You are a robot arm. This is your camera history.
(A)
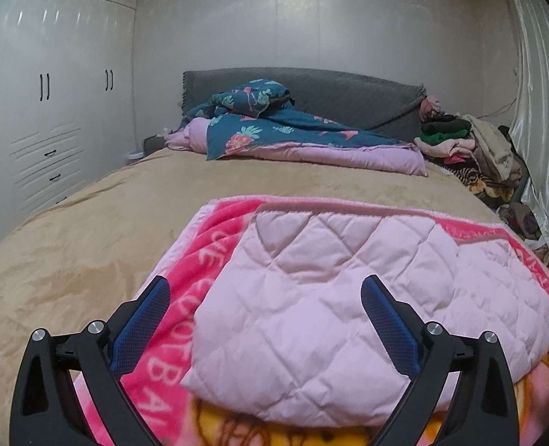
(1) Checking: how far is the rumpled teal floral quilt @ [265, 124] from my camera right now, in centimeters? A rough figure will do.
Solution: 122 cm
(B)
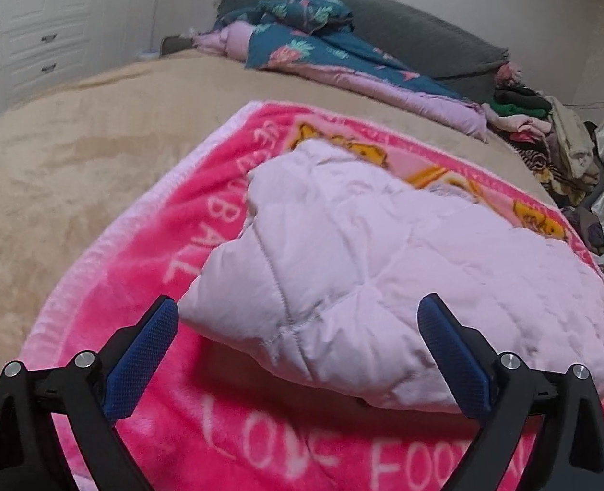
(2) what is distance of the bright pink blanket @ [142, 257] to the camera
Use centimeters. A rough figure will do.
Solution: 27 cm
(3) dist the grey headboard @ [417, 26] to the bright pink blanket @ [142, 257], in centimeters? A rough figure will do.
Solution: 221 cm
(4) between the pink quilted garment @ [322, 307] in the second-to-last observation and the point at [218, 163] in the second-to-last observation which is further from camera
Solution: the point at [218, 163] in the second-to-last observation
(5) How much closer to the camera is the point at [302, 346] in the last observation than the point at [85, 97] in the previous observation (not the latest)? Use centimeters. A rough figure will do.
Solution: 122 cm
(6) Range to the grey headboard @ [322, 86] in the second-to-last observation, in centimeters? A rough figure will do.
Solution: 168 cm
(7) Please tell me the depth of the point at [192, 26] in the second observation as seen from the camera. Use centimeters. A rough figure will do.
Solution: 186 cm
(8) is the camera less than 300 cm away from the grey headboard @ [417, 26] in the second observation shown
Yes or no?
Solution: yes
